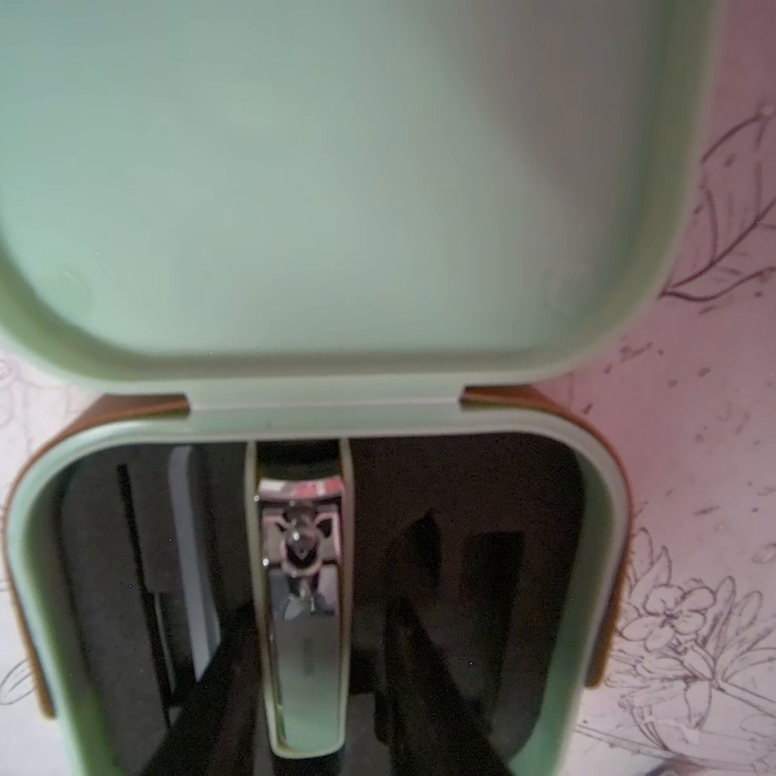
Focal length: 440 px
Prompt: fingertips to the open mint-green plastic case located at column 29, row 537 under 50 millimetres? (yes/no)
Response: No.

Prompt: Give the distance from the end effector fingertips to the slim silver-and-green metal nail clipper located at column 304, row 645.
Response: ~12 millimetres.

